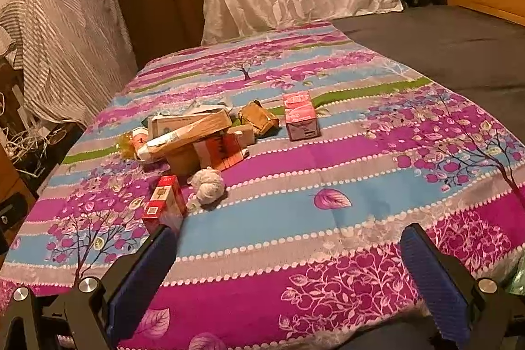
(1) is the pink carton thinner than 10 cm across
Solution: Yes.
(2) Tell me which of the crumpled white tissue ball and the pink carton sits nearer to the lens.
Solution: crumpled white tissue ball
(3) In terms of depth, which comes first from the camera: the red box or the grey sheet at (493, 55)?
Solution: red box
